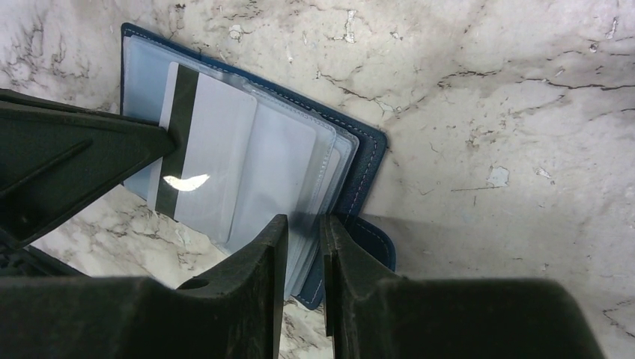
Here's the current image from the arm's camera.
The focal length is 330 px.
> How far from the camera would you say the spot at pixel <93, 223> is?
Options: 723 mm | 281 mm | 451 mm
281 mm
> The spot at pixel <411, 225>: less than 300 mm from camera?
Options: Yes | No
Yes
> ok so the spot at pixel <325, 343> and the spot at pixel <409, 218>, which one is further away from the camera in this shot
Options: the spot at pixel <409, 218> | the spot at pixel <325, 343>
the spot at pixel <325, 343>
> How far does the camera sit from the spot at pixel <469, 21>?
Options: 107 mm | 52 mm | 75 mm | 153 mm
107 mm
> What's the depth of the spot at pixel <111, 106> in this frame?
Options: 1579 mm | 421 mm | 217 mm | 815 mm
217 mm
